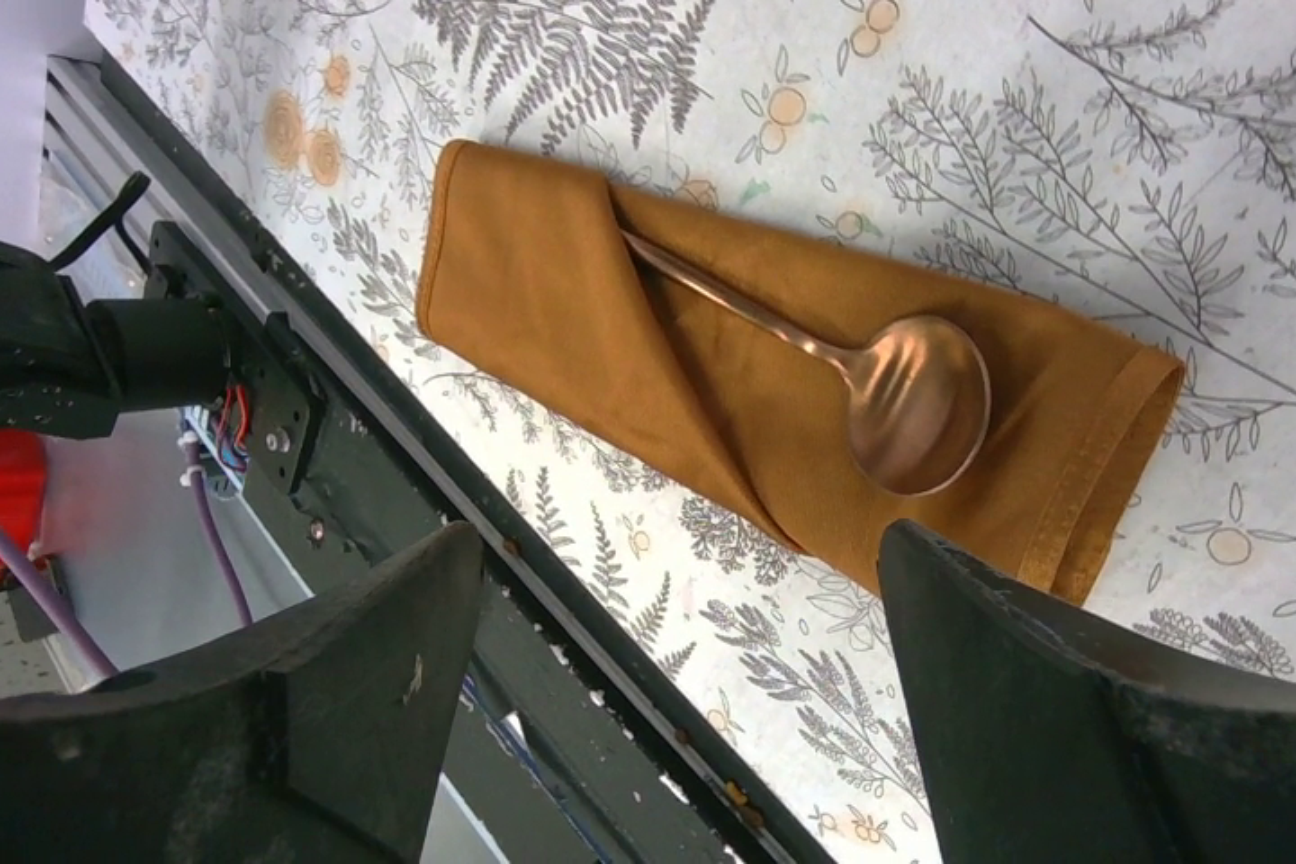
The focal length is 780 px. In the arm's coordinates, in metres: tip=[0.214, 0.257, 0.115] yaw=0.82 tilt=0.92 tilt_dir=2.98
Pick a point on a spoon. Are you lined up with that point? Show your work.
Spoon: at (917, 377)
Spot straight below the gripper: (867, 465)
Gap right in the picture ≈ 0.012 m
Gap up in the picture ≈ 0.025 m
Picture right, in the arm's axes = (cos(yaw), sin(yaw)) = (cos(0.82), sin(0.82)) = (0.682, 0.731)
Picture up, in the arm's axes = (-sin(yaw), cos(yaw)) = (-0.731, 0.682)
Move = gap right * picture right + gap up * picture up = 0.012 * (0.682, 0.731) + 0.025 * (-0.731, 0.682) = (-0.010, 0.026) m
New position = tip + move = (0.214, 0.257) + (-0.010, 0.026) = (0.204, 0.283) m
Length of the move = sqrt((-0.010)^2 + 0.026^2) = 0.028 m
Lined up (within 0.02 m)? 0.028 >= 0.02, so no
